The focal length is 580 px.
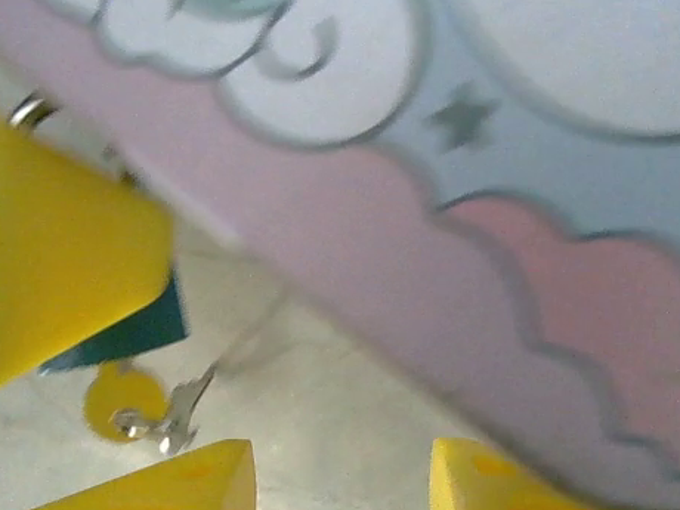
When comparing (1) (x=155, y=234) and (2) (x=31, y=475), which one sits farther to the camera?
(2) (x=31, y=475)

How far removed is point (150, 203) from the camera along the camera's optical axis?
0.086 metres

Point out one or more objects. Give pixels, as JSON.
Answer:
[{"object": "padlock", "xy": [113, 401]}, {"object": "key", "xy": [178, 414]}]

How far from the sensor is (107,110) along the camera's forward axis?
0.064 m

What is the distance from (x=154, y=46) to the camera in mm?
62

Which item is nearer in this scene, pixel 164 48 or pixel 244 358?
pixel 164 48

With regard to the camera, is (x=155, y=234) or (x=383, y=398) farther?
(x=383, y=398)

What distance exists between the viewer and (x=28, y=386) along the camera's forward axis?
0.154m

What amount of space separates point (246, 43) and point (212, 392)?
0.104 metres

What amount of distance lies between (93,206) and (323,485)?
0.092 metres

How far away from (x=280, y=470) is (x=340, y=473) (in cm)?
1.5

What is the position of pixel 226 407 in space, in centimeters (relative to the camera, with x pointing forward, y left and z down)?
(14.3, 2.8, 3.7)

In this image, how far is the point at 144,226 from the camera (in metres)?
0.086

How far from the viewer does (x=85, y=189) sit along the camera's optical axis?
0.074 m

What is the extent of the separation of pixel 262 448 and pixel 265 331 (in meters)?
0.028

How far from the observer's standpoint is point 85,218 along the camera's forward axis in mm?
75

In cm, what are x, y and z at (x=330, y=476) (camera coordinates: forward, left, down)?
(13.8, 0.2, 5.2)

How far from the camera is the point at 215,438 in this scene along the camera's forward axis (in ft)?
0.471
